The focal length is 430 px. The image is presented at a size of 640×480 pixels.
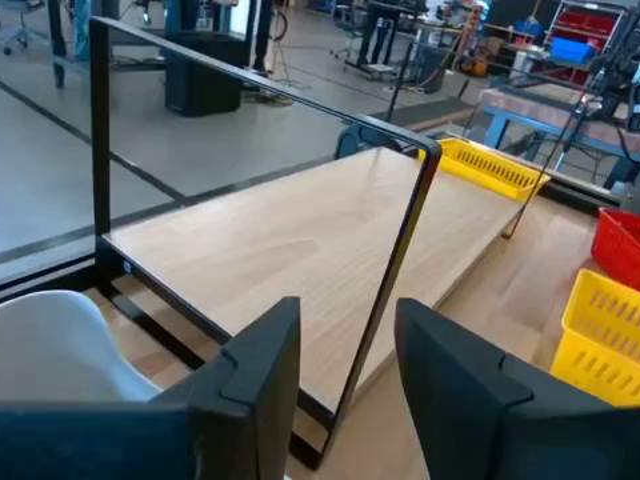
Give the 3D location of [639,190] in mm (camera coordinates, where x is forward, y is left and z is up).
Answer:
(664, -493, 77)

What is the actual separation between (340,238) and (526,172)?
1.047ft

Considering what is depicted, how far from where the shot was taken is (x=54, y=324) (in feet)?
0.616

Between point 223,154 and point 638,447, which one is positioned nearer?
point 638,447

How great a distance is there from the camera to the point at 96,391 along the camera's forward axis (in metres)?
0.207

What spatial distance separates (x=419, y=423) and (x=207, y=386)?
4.8cm

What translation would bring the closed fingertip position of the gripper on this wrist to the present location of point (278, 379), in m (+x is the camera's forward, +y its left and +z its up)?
(-0.040, 0.016, -0.003)

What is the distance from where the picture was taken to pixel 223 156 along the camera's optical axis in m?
2.674

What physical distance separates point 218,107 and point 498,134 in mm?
2420

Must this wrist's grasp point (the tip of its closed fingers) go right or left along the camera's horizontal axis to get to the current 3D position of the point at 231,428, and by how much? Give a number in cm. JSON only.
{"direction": "left", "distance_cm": 1.9}

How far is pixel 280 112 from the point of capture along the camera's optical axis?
3700 mm

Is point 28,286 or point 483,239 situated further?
point 483,239

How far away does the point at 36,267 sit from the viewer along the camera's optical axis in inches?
11.89

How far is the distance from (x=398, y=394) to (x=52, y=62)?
4307mm

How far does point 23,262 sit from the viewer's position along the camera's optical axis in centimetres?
152.2

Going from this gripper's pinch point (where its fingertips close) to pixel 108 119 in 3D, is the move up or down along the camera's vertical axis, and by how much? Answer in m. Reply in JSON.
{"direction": "up", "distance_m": 0.087}

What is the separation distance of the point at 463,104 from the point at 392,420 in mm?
5345

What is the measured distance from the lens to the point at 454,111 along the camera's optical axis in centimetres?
468.2

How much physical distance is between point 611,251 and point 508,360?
496 millimetres

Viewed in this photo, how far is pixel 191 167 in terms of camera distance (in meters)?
2.456

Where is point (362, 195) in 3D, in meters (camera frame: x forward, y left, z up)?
(0.445, -0.043, 0.046)

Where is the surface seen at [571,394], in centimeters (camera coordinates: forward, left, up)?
(6.2, -3.6, -2.2)

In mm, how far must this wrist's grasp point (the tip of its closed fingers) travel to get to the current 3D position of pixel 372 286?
206

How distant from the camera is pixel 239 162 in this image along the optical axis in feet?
8.673

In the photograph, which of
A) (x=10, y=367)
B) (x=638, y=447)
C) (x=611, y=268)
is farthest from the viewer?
(x=611, y=268)

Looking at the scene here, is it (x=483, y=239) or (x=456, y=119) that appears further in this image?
(x=456, y=119)

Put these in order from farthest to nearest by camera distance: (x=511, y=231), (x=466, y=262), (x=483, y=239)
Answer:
(x=511, y=231)
(x=483, y=239)
(x=466, y=262)
